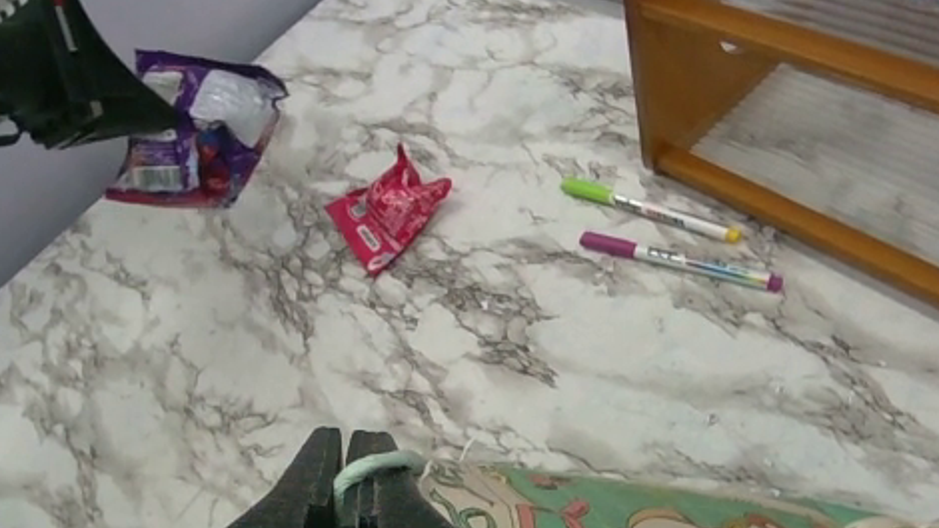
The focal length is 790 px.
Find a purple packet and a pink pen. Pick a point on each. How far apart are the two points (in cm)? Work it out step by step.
Purple packet: at (192, 167), depth ~ 58.2 cm
Pink pen: at (602, 243), depth ~ 58.0 cm
Difference in the image plane ~ 30.8 cm
Depth difference = 58.2 - 58.0 = 0.2 cm
Total distance = sqrt(difference in the image plane**2 + depth difference**2) = sqrt(30.8**2 + 0.2**2) = 30.8 cm
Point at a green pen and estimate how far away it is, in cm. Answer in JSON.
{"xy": [584, 191], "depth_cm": 61.3}
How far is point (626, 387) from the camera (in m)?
0.521
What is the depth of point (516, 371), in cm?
55.6
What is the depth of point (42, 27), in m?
0.483
